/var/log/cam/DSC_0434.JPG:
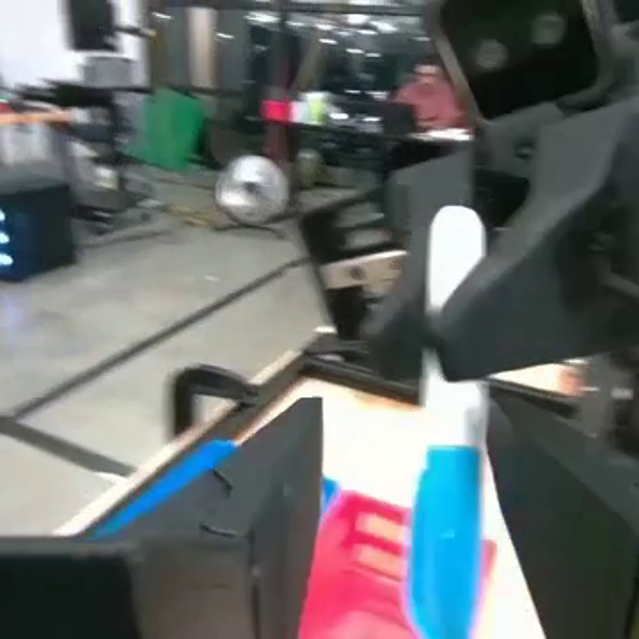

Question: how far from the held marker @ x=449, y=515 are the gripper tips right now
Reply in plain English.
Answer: 0.018 m from the fingertips.

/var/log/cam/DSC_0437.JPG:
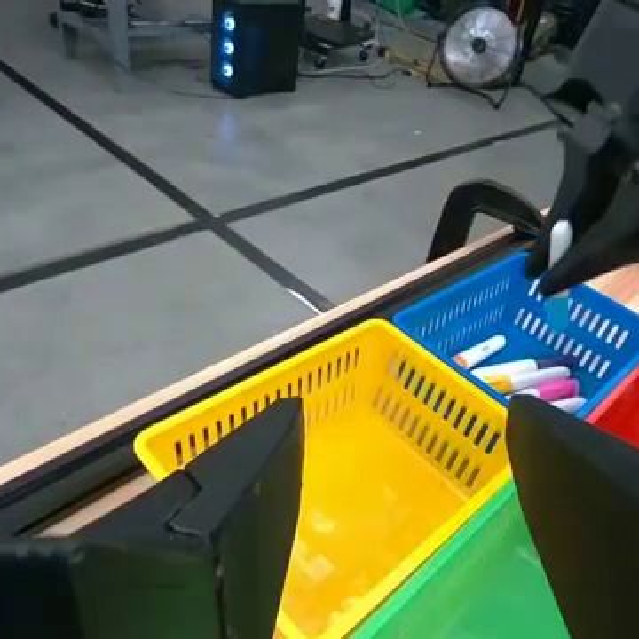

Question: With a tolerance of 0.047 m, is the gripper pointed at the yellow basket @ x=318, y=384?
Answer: no

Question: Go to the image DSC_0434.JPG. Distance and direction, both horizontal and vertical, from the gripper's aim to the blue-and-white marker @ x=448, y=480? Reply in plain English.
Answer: 0.007 m right and 0.009 m down, then it's aligned.

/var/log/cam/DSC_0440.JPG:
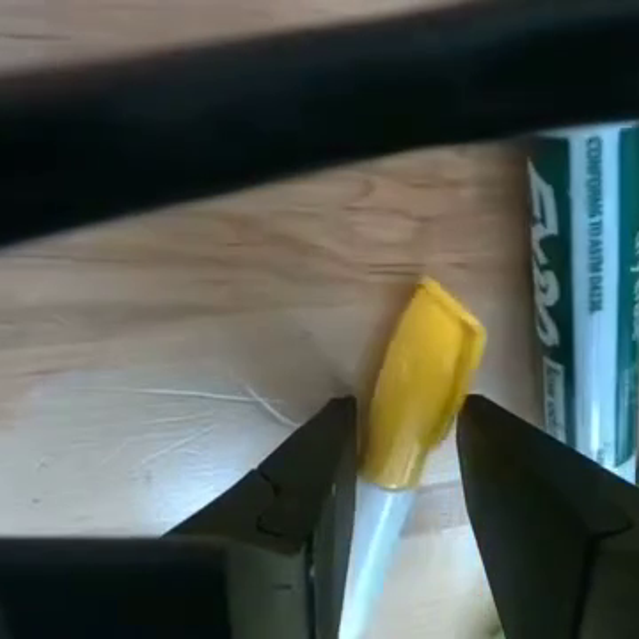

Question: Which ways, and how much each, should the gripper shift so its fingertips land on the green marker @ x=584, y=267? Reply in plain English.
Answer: 0.025 m right, 0.033 m up and 0.010 m back from the fingertips.

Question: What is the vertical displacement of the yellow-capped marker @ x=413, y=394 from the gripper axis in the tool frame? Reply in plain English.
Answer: Approximately 0.010 m up.

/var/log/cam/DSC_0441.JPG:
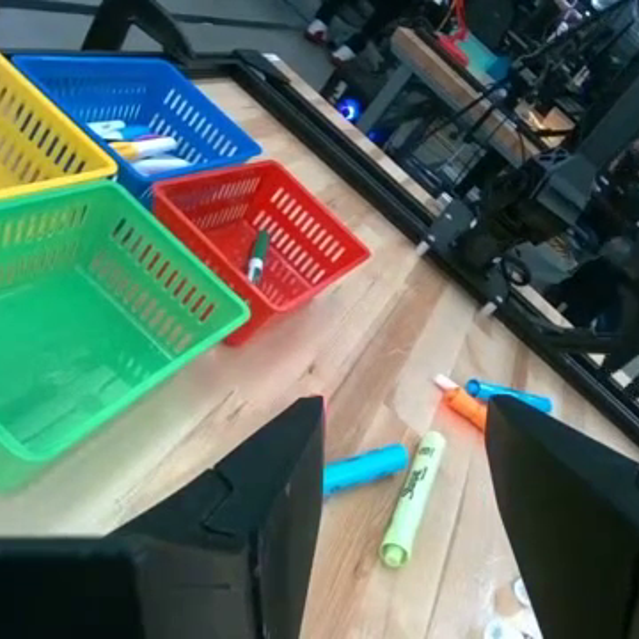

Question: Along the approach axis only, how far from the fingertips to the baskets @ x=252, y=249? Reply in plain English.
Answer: Approximately 0.355 m.

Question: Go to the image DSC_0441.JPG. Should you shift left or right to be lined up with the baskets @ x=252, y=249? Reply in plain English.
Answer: The baskets @ x=252, y=249? left.

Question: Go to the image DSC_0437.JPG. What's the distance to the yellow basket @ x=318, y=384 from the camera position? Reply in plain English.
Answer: Approximately 0.308 m.

